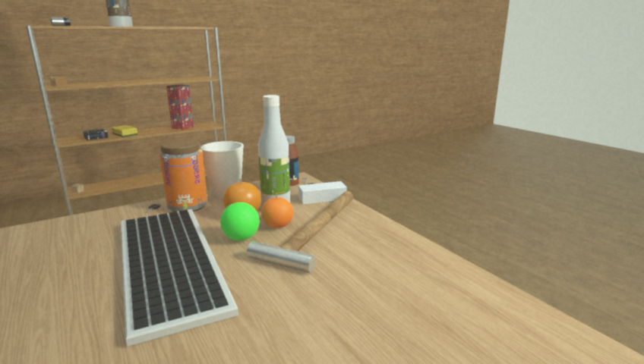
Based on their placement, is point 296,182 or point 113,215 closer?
point 113,215

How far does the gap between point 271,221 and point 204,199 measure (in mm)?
193

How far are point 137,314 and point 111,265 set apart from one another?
18.1 cm

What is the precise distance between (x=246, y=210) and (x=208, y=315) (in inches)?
8.86

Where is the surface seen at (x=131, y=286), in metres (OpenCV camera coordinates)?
(-0.259, 0.142, 0.567)

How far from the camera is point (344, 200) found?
849 millimetres

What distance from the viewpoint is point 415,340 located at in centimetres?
48.7

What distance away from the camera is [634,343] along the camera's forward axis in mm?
1573

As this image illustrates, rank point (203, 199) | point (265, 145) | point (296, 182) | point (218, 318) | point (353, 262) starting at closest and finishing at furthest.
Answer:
1. point (218, 318)
2. point (353, 262)
3. point (265, 145)
4. point (203, 199)
5. point (296, 182)

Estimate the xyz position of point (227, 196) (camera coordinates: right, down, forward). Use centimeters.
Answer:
(-18.1, 2.8, 79.4)

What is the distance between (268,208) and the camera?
0.751 meters

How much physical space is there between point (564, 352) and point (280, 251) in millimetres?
388

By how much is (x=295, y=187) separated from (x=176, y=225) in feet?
1.037

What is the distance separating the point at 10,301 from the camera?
1.851ft

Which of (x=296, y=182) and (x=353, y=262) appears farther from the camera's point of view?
(x=296, y=182)

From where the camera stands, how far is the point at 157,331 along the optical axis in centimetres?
48.8

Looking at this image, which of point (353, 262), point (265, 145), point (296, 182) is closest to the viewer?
point (353, 262)

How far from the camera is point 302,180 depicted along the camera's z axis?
1.032 meters

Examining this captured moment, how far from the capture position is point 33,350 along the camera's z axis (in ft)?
1.557

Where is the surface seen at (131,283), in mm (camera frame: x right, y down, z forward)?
(-262, 141, 572)

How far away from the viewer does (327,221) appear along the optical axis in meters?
0.773

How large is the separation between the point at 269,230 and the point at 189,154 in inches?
8.75

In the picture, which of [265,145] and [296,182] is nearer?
[265,145]
